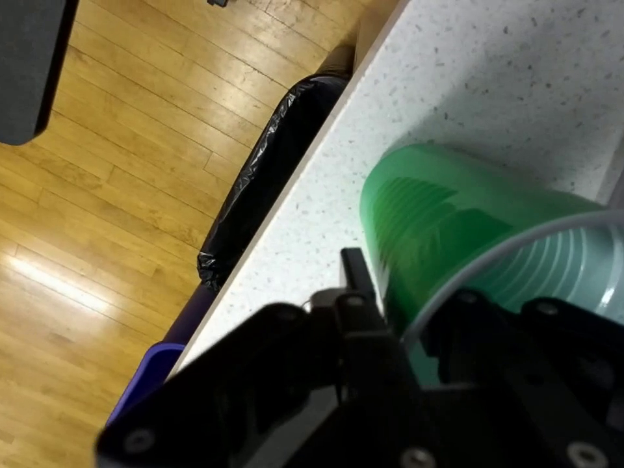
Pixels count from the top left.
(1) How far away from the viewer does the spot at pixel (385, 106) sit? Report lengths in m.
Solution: 0.221 metres.
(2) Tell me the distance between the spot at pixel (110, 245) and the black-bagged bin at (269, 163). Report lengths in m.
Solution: 0.844 metres.
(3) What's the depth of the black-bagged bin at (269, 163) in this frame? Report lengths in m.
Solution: 0.660 metres.
